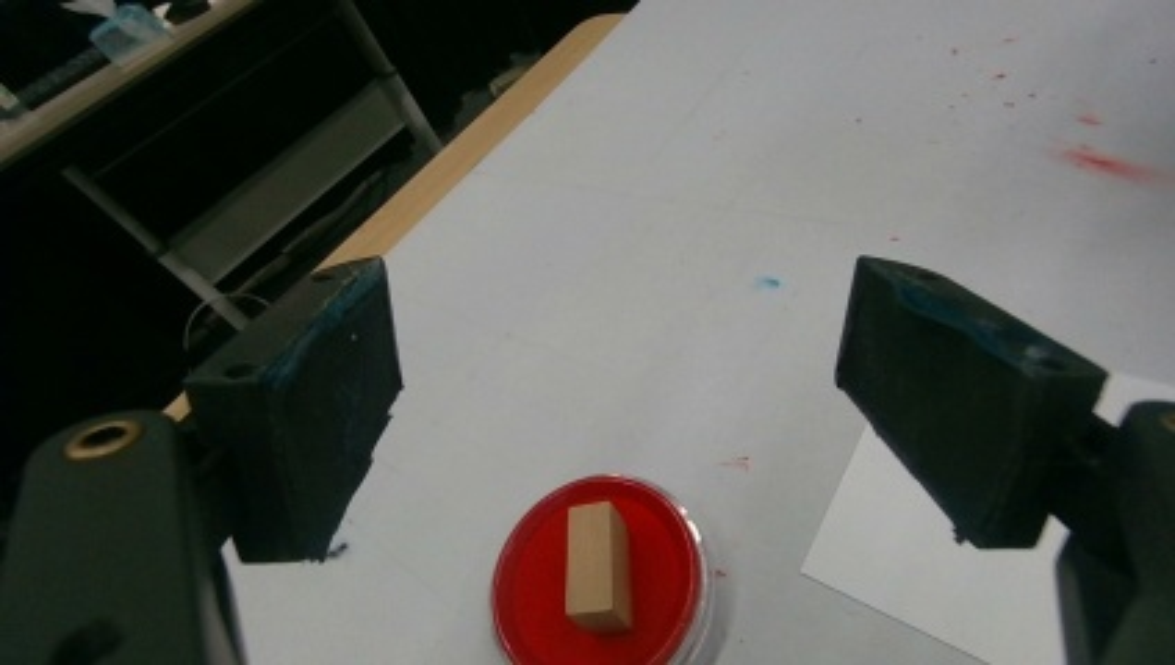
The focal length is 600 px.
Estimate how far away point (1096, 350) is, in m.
0.211
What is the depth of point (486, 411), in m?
0.296
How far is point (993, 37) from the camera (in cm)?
34.6
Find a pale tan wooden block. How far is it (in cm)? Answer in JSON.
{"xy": [597, 599], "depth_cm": 17.9}
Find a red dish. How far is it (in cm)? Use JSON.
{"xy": [541, 638], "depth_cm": 20.1}
